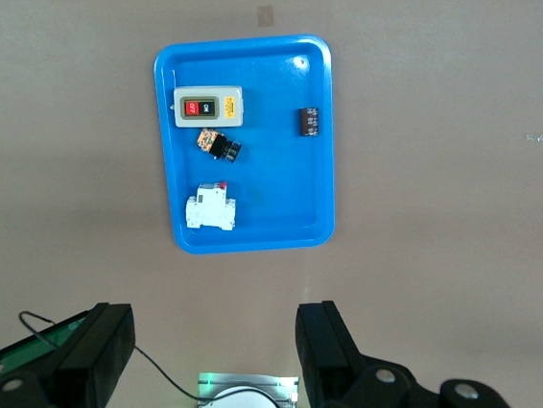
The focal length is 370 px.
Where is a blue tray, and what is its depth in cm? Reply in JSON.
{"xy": [279, 178], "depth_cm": 62.0}
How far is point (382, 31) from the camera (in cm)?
56.3
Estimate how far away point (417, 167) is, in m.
0.615
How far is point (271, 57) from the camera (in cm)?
57.2
